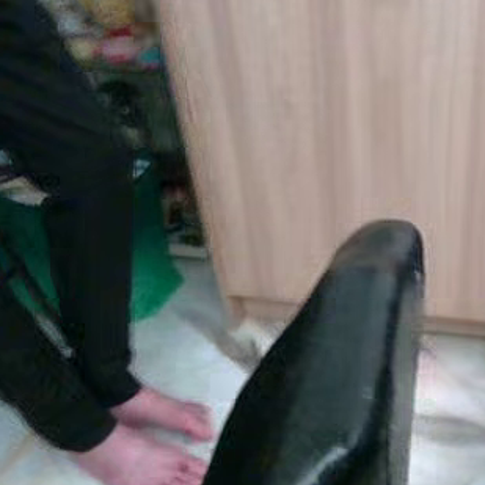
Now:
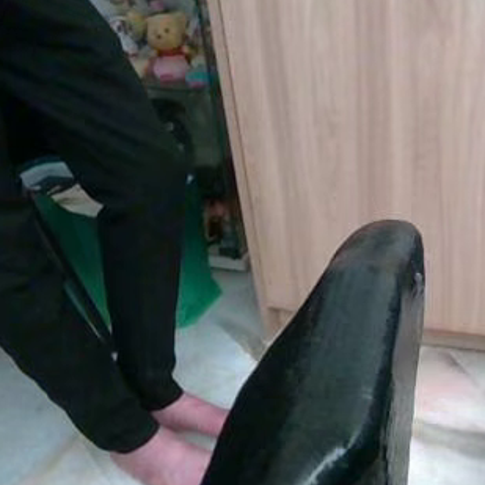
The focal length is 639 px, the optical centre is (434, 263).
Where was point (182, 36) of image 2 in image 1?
[132, 15]
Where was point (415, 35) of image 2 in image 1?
[370, 9]
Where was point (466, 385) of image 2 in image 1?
[434, 369]
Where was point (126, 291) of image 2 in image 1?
[74, 284]
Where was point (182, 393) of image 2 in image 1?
[142, 387]
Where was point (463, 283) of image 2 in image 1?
[430, 266]
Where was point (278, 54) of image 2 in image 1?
[228, 31]
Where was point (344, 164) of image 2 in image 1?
[302, 146]
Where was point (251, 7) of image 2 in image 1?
out of view
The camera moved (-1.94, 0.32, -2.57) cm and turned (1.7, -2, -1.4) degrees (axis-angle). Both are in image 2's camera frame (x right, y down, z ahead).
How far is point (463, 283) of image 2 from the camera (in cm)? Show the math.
In image 1: (430, 266)
Lens distortion: small
Corrected for the turn = (430, 266) rotated by (-1.7, 2, 1.4) degrees = (452, 285)
Parallax in x = 452 - 463 = -11 px
Pixels from centre = 452 - 434 = 18 px
Depth = (focal length * move right - pixels from centre * move ahead) / parallax = (639 * (-1.94) - 18 * (-2.57)) / (-11) = (-1239.66 - (-46.26)) / (-11) = -1193.4 / (-11) = 108.5 cm
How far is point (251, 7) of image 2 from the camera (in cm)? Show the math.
In image 1: out of view, so can't triangulate
Estimated depth ≈ 87.9 cm
